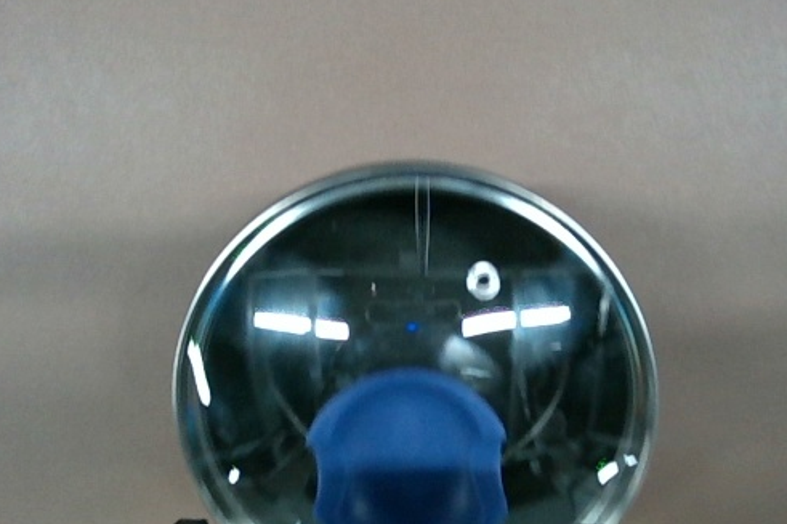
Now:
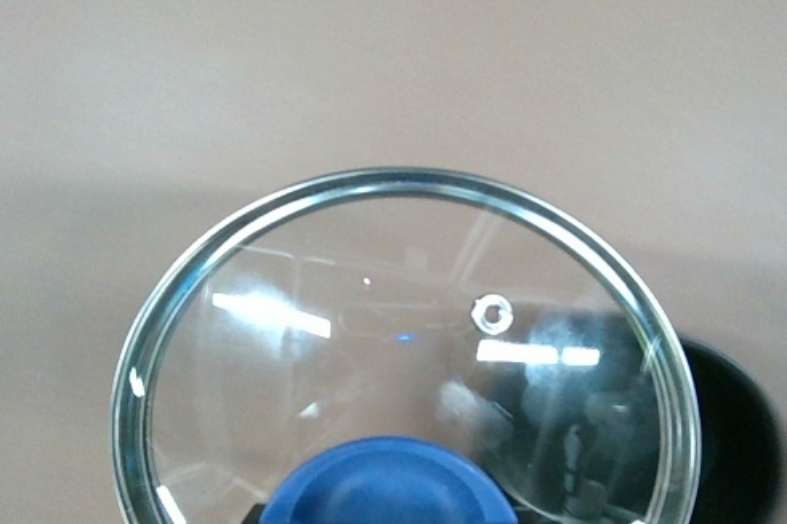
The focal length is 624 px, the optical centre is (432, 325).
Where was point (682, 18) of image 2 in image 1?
out of view
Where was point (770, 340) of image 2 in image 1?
[632, 181]
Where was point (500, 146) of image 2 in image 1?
out of view
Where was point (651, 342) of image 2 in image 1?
moved
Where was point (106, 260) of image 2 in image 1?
out of view
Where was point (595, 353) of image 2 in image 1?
moved
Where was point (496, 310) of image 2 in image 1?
moved
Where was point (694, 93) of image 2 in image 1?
out of view
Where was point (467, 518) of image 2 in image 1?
moved
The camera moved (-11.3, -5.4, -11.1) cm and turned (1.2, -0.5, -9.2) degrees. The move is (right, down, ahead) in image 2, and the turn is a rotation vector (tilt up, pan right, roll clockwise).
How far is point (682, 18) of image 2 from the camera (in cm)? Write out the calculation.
Same point in image 1: out of view, so can't triangulate
Depth by eye ≈ 35.9 cm
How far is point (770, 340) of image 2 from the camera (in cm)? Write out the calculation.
Same point in image 1: (632, 181)
Lens distortion: small
Corrected for the turn = (632, 181) rotated by (-1.2, 0.5, 9.2) degrees = (657, 228)
Parallax in x = 657 - 770 = -113 px
Pixels from centre = 657 - 432 = 225 px
Depth = (focal length · move right - pixels from centre · move ahead) / parallax = (624 · (-11.3) - 225 · (-11.1)) / (-113) = (-7051.2 - (-2497.5)) / (-113) = -4553.7 / (-113) = 40.3 cm
